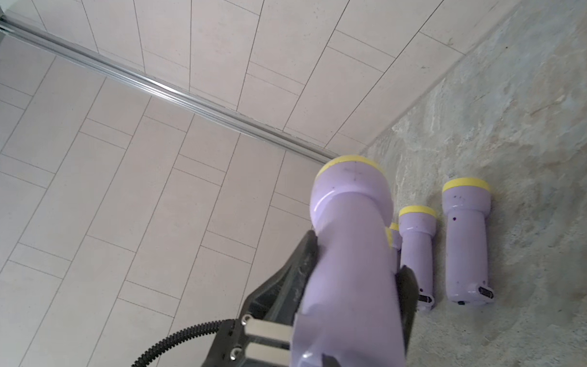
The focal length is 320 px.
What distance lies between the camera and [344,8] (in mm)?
523

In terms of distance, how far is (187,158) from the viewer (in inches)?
30.73

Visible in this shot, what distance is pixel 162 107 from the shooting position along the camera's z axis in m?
0.797

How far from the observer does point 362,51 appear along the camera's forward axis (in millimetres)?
584

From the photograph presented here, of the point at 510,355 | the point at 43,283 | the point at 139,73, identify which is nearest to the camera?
the point at 510,355

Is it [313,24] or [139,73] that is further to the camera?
[139,73]

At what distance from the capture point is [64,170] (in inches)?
27.15

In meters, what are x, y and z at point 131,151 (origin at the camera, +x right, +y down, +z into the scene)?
(-0.391, -0.071, 0.745)

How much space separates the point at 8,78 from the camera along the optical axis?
705 millimetres

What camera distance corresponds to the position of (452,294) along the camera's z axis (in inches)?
13.51

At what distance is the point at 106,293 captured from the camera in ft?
2.129

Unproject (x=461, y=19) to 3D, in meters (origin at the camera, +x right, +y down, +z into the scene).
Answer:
(0.241, -0.223, 0.500)

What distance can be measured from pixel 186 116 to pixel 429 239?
627 millimetres

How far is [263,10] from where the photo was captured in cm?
55.7

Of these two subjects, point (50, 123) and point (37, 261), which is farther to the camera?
point (50, 123)

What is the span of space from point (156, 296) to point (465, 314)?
582mm

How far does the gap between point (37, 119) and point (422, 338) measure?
2.836ft

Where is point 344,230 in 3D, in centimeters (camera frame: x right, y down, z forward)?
(2.3, 2.1, 15.7)

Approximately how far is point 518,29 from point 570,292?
314 millimetres

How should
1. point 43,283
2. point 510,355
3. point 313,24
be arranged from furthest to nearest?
point 43,283 > point 313,24 > point 510,355

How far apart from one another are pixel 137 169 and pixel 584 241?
2.495ft

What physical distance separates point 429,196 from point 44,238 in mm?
748

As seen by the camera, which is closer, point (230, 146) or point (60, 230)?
point (60, 230)
